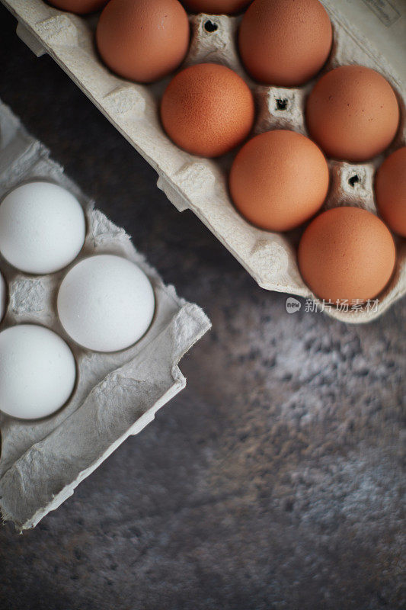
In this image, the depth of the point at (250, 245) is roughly 32.5 cm.
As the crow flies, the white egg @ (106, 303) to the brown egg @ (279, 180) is 9.3 cm.
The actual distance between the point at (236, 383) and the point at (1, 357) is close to 10.7 cm.
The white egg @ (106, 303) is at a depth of 32.6 cm.
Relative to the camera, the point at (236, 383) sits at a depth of 33.7 cm.
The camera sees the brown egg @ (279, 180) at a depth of 31.3 cm.
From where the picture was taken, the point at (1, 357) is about 32.9 cm away.
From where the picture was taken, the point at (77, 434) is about 34.1 cm away.
